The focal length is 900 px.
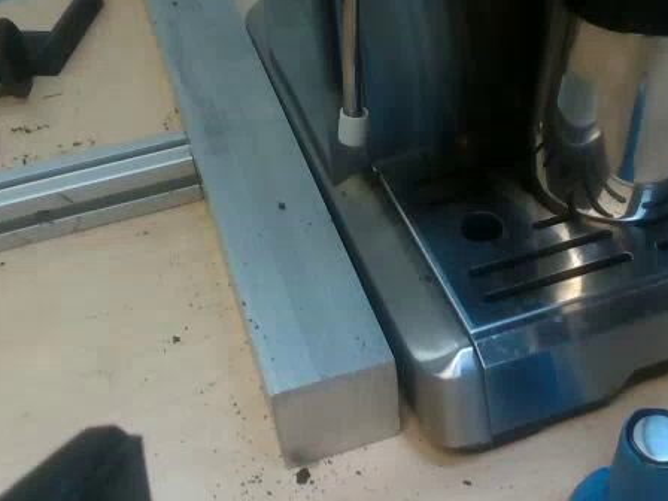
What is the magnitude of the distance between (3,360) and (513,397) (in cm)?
24.1

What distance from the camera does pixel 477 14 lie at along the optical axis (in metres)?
0.389

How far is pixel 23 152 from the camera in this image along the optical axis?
21.57 inches

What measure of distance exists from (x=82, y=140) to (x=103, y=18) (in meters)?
0.141

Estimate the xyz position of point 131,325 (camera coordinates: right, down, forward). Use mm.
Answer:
(-98, 37, 444)

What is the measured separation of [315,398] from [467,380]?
6.0cm

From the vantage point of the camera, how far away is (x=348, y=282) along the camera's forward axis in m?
0.384

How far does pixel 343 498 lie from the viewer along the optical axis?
1.196ft

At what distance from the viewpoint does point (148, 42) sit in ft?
2.050

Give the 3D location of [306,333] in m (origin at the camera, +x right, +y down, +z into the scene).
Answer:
(-0.011, 0.034, 0.366)

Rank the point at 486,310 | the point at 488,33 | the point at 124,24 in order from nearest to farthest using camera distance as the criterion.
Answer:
the point at 486,310 < the point at 488,33 < the point at 124,24

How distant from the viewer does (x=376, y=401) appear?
1.193 feet

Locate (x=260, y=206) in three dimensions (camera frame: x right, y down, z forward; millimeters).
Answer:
(-34, -20, 424)

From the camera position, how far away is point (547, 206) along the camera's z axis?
39.6cm

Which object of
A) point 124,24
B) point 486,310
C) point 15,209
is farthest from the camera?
point 124,24

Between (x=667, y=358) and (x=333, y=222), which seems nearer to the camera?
(x=667, y=358)

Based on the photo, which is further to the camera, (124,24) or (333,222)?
(124,24)

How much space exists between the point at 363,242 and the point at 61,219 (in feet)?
0.603

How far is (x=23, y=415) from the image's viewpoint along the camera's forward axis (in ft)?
1.351

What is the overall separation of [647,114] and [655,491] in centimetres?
14.6

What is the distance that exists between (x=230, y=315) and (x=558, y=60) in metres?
0.195

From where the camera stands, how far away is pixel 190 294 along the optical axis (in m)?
0.455

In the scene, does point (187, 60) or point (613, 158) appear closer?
point (613, 158)
